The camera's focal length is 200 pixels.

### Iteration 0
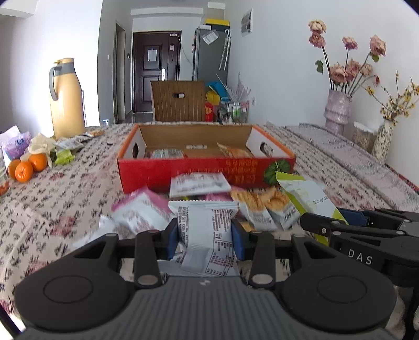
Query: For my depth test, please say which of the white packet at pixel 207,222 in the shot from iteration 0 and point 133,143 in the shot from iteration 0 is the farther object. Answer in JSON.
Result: {"answer": "point 133,143 in the shot from iteration 0"}
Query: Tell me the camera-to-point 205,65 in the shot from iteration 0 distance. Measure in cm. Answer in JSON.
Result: {"answer_cm": 278.6}

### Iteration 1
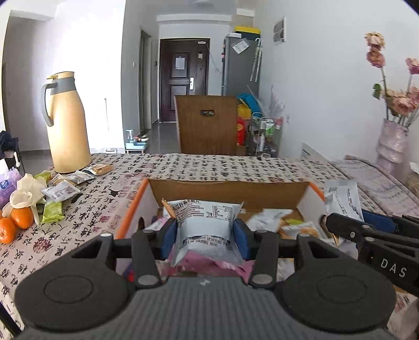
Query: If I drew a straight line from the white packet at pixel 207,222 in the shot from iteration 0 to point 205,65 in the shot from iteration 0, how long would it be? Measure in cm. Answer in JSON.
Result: {"answer_cm": 319.3}
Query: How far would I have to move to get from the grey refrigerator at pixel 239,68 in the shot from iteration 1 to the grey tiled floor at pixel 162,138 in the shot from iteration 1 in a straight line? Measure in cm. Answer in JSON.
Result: {"answer_cm": 178.5}
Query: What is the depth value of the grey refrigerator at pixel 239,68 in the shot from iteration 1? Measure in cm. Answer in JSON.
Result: {"answer_cm": 261.3}
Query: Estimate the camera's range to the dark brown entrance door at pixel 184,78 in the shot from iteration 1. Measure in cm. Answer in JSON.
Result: {"answer_cm": 422.4}
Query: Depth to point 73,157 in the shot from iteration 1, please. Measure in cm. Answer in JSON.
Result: {"answer_cm": 49.1}
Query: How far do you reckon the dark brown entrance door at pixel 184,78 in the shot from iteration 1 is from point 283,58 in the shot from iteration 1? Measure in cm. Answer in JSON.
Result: {"answer_cm": 300.3}
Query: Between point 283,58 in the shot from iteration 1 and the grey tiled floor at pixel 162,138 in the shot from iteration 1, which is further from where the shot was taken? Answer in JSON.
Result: {"answer": "grey tiled floor at pixel 162,138 in the shot from iteration 1"}
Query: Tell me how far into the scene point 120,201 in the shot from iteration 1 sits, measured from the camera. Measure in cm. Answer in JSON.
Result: {"answer_cm": 39.5}
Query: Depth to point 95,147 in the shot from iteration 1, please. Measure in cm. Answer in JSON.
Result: {"answer_cm": 261.4}
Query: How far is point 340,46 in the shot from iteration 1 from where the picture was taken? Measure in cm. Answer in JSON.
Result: {"answer_cm": 83.0}
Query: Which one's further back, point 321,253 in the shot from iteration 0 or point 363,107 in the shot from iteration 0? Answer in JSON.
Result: {"answer": "point 363,107 in the shot from iteration 0"}
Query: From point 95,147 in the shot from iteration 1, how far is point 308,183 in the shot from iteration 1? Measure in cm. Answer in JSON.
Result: {"answer_cm": 296.1}
